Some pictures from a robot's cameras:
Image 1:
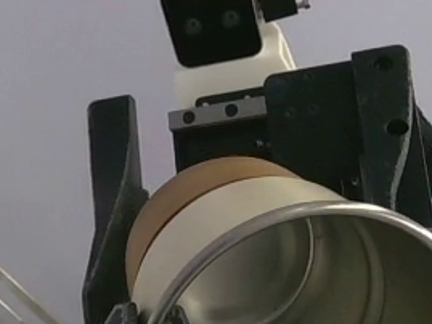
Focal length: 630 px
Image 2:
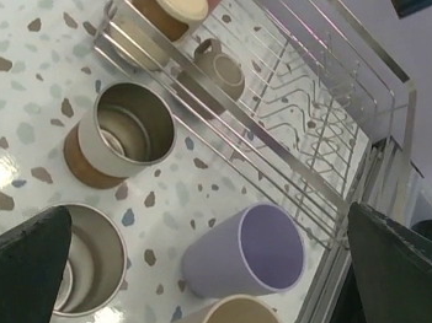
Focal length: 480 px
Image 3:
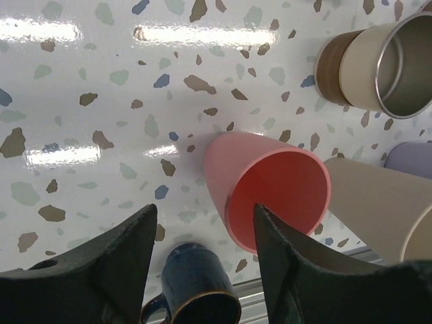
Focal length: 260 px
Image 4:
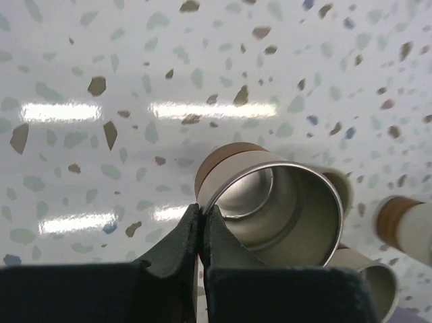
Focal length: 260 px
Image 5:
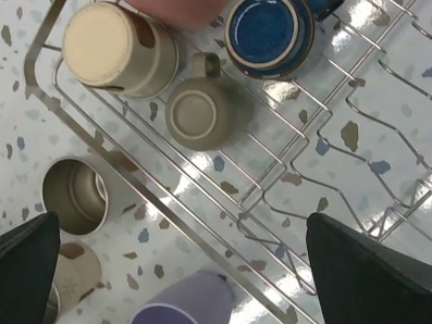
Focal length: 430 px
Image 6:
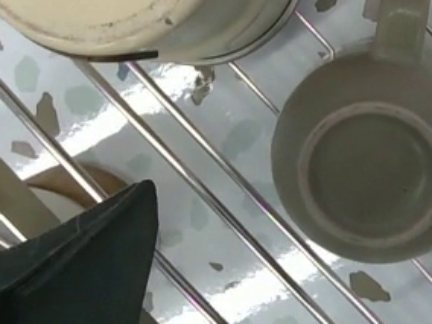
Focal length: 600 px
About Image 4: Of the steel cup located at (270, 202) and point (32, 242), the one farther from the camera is point (32, 242).
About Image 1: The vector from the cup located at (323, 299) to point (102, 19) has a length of 0.624 meters.
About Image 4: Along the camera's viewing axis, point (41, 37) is 0.220 meters out.
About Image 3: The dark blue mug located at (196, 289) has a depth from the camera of 0.216 meters.
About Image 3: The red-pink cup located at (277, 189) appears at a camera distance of 0.224 meters.
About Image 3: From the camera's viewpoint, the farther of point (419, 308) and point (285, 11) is point (285, 11).
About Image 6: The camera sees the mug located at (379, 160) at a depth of 0.153 meters.
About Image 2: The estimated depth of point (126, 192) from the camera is 0.472 meters.
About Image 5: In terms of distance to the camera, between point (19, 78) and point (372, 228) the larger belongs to point (19, 78).
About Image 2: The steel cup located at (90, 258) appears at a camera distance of 0.391 meters.
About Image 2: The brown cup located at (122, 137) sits 0.465 meters from the camera.
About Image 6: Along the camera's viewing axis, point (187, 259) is 0.272 meters out.
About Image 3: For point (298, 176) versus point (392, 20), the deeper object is point (392, 20).
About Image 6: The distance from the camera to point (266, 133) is 0.245 meters.
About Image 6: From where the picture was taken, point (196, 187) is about 0.260 meters away.
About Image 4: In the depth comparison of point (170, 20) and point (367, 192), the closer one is point (170, 20).
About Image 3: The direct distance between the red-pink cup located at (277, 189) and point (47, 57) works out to 0.207 meters.
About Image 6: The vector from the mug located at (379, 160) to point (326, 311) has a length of 0.124 meters.
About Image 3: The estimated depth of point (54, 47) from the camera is 0.194 meters.
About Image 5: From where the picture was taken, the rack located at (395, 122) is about 0.371 meters away.
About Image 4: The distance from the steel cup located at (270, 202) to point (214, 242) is 0.111 meters.
